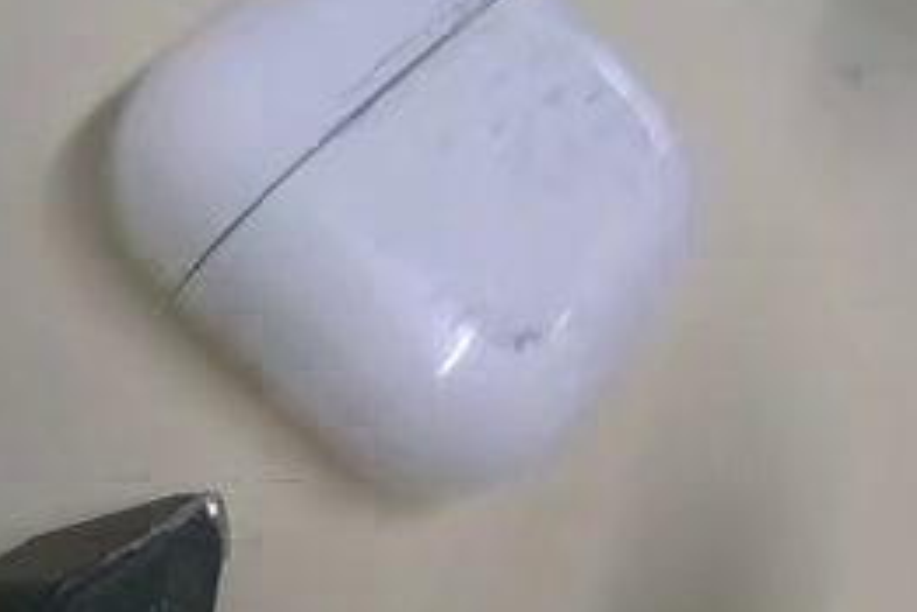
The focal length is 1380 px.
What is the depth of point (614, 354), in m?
0.116
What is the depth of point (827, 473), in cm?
14.5
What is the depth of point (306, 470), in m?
0.109
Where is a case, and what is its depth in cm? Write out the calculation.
Location: (411, 197)
Edges: (228, 11), (599, 382)
Size in pixels = sqrt((599 - 228)**2 + (382 - 11)**2) = 525 px
Physical size ~ 4.1 cm
Distance from the camera = focal length * physical size / size in pixels = 1380 * 4.1 / 525 = 10.8 cm
